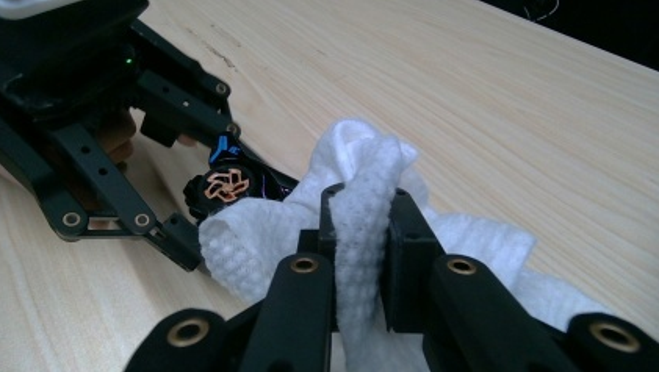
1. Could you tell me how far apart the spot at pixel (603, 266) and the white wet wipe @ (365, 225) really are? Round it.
approx. 0.18 m
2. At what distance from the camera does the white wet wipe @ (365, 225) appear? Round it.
approx. 0.08 m
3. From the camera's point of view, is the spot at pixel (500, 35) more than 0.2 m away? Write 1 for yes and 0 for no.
1
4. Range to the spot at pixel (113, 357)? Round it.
approx. 0.14 m
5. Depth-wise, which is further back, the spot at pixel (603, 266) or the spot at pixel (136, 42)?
the spot at pixel (603, 266)
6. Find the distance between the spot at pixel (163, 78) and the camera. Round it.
approx. 0.16 m
